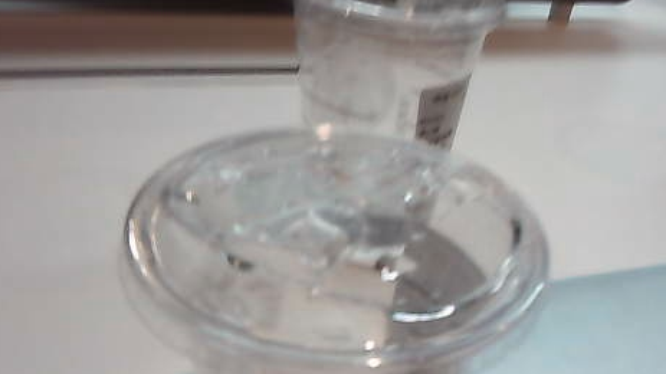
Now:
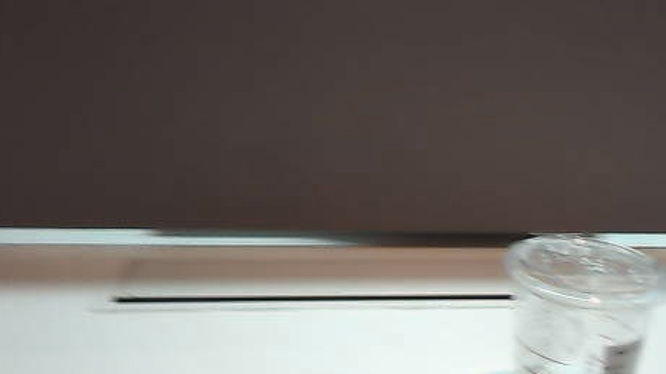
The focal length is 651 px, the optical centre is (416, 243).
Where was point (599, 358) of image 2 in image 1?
[412, 108]
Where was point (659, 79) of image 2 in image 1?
out of view
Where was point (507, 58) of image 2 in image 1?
out of view
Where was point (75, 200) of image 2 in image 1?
out of view
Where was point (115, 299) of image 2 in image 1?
out of view
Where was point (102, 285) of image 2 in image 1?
out of view
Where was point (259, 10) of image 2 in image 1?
out of view
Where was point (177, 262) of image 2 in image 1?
out of view
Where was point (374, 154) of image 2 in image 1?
out of view
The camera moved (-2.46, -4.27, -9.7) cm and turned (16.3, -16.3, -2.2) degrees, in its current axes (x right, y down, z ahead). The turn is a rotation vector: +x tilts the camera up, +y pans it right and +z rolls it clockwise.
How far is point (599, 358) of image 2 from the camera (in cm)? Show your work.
In image 1: (412, 108)
Lens distortion: small
Without the rotation = (412, 108) rotated by (-16.3, 16.3, 2.2) degrees = (603, 298)
Disparity in y = 298 - 358 = -60 px
Pixels from centre = 298 - 243 = 55 px
Depth = (focal length * move down - pixels from centre * move ahead) / disparity = (651 * (-4.27) - 55 * (-9.7)) / (-60) = (-2779.77 - (-533.5)) / (-60) = -2246.27 / (-60) = 37.4 cm
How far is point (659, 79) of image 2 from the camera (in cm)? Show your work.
In image 1: out of view, so can't triangulate
Depth ~ 70.9 cm
